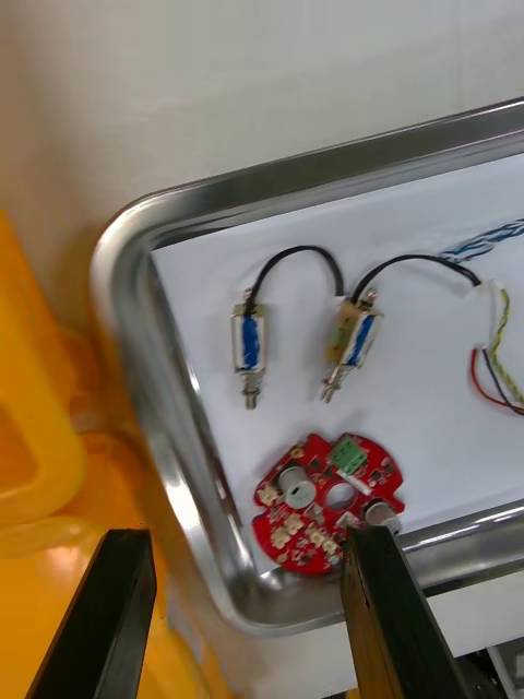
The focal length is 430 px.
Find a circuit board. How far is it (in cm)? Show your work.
Location: (308, 506)
Endpoints: (263, 548), (383, 448)
Size in pixels = √((383 − 263)² + (548 − 448)²) = 156 px
Real size ≈ 8.8 cm
Distance = focal length × real size ÷ size in pixels = 430 × 8.8 ÷ 156 = 24.3 cm
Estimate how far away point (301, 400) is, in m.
0.23
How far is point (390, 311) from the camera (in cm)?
21.2
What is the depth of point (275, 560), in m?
0.25
